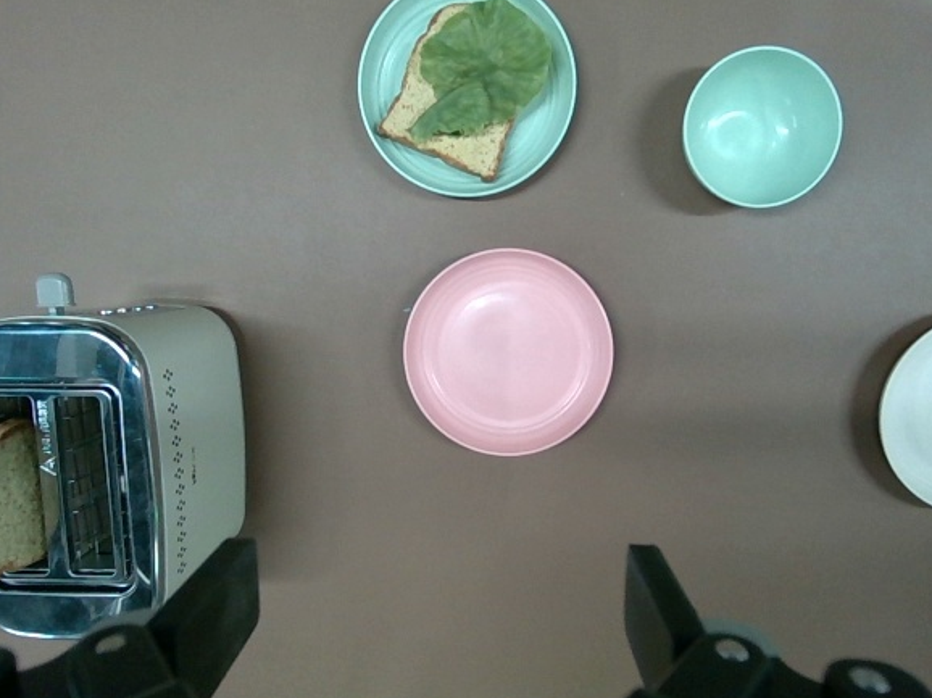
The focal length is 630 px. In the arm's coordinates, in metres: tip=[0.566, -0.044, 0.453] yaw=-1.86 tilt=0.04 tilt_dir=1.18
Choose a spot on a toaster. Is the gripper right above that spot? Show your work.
Toaster: at (99, 466)
Spot straight below the gripper: (490, 366)
Offset right in the picture ≈ -0.302 m
Offset up in the picture ≈ -0.057 m
Picture right, in the arm's axes = (cos(yaw), sin(yaw)) = (cos(-1.86), sin(-1.86)) = (-0.285, -0.958)
Picture up, in the arm's axes = (-sin(yaw), cos(yaw)) = (0.958, -0.285)
Move = offset right * picture right + offset up * picture up = -0.302 * (-0.285, -0.958) + (-0.057) * (0.958, -0.285) = (0.031, 0.306) m
New position = tip + move = (0.566, -0.044) + (0.031, 0.306) = (0.597, 0.262) m
Distance to move = sqrt(0.031^2 + 0.306^2) = 0.308 m
Lined up (within 0.02 m)? 0.308 >= 0.02, so no
